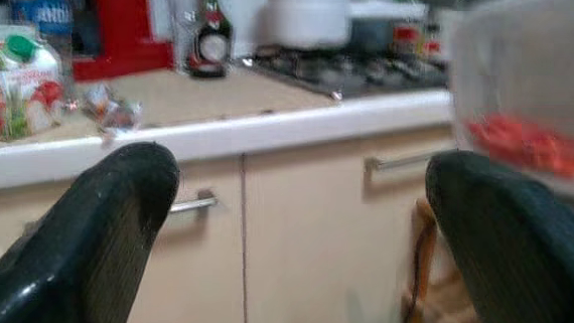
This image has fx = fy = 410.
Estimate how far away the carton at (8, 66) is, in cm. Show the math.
Real size ≈ 11.0 cm
Opposite edges: (5, 25), (14, 138)
Size in the image = sqrt((14 - 5)^2 + (138 - 25)^2) = 113 px
Depth = focal length * real size / size in the image = 410 * 11.0 / 113 = 39.9 cm
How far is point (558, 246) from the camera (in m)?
0.06
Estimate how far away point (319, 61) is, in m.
0.79
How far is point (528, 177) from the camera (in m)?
0.07
